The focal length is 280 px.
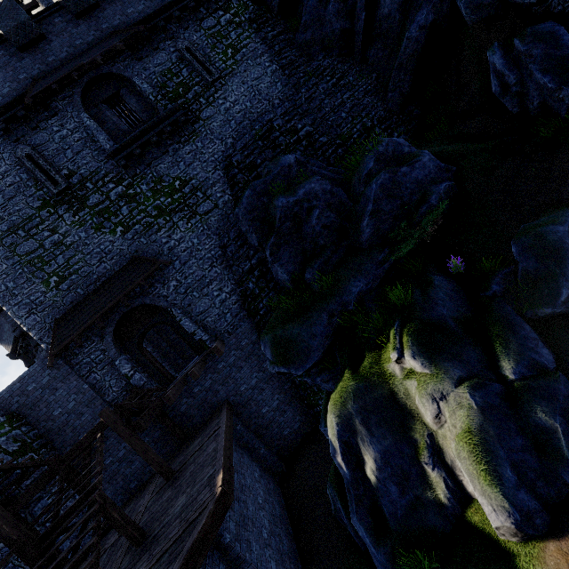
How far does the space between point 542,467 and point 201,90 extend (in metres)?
18.7

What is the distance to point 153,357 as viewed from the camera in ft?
46.6

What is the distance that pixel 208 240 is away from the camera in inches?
552

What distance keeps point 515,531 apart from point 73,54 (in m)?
22.1

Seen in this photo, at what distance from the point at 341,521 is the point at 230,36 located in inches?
855

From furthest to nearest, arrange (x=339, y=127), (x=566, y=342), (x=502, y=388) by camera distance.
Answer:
1. (x=339, y=127)
2. (x=566, y=342)
3. (x=502, y=388)

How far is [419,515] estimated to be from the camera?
6016 mm

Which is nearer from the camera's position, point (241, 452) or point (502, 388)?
point (502, 388)

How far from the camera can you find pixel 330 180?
1310 centimetres

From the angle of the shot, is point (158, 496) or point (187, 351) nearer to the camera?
point (158, 496)

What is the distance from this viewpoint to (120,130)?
46.5ft

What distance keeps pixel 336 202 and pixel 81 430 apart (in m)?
14.4

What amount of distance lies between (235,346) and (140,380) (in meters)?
4.38

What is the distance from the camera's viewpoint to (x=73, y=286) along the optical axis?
12.8 m

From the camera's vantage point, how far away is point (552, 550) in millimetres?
4500

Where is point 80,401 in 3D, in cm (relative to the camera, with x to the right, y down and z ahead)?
(-879, 504, 1226)

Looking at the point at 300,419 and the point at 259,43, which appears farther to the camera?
the point at 259,43

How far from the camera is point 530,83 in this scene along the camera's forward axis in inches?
375

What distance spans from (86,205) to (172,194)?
3854mm

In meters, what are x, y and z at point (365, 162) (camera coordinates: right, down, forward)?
(3.28, -4.93, 11.48)

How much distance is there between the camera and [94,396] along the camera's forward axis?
1238 cm

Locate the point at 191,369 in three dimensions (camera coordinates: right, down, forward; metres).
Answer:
(-3.41, 3.11, 10.44)

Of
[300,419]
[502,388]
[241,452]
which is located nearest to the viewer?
[502,388]
